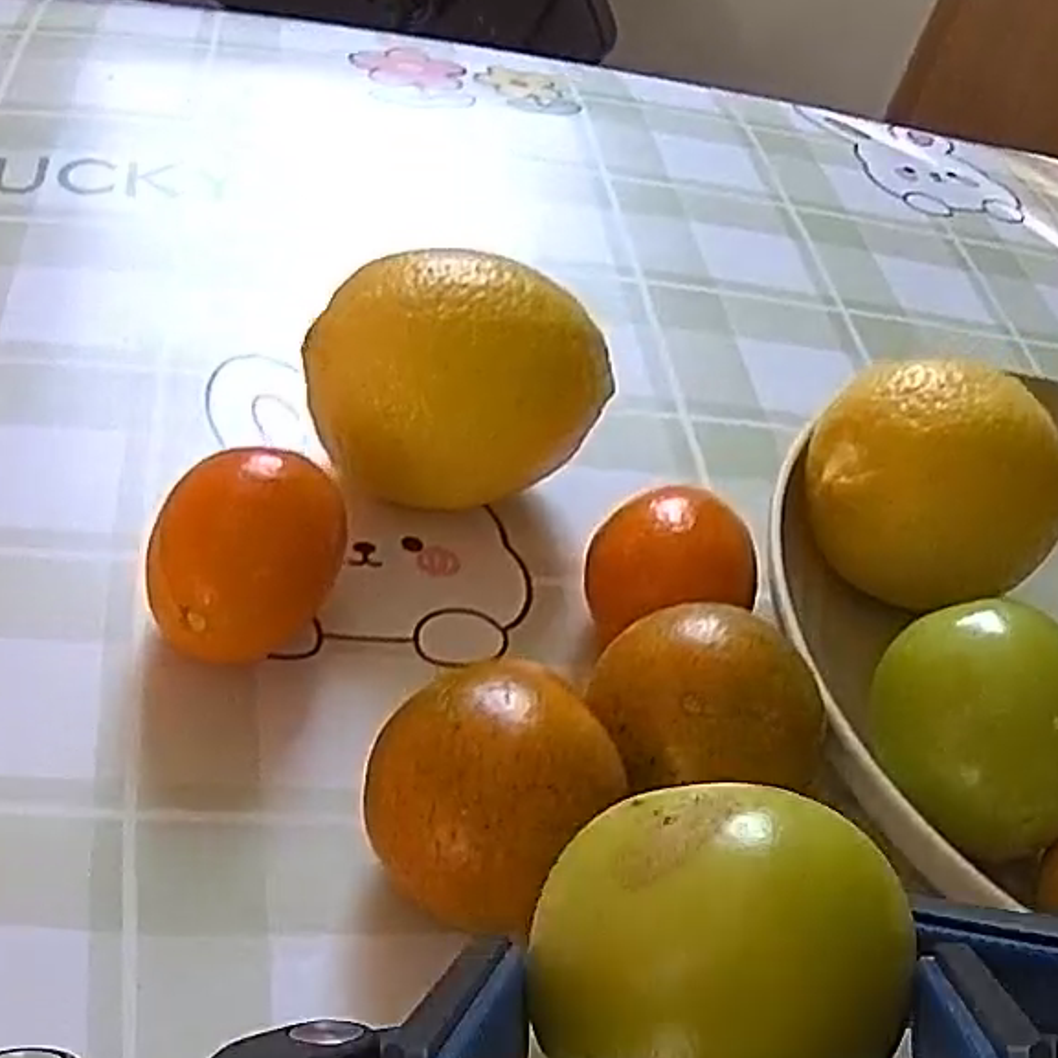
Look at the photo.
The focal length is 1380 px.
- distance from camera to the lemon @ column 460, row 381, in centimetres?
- 25.7 centimetres
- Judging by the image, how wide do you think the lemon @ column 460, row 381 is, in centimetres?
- 6.1 centimetres
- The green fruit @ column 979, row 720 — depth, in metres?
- 0.246 metres
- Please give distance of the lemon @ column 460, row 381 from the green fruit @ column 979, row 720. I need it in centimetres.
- 11.6 centimetres
